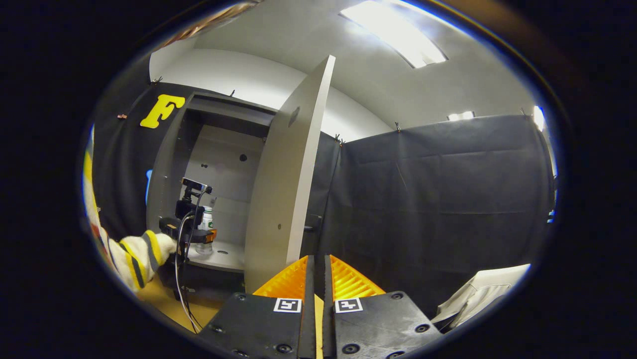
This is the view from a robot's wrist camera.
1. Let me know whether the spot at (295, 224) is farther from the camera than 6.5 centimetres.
yep
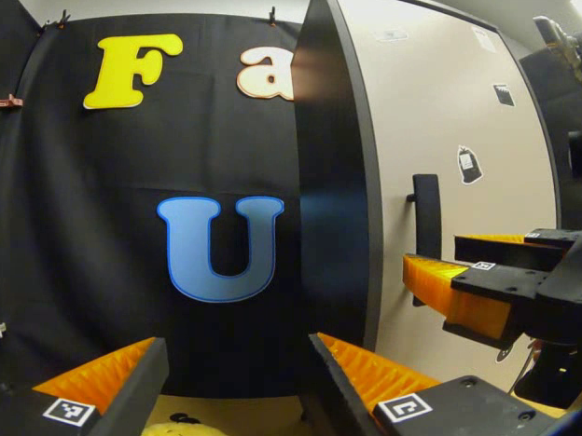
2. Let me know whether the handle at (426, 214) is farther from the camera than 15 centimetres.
yep
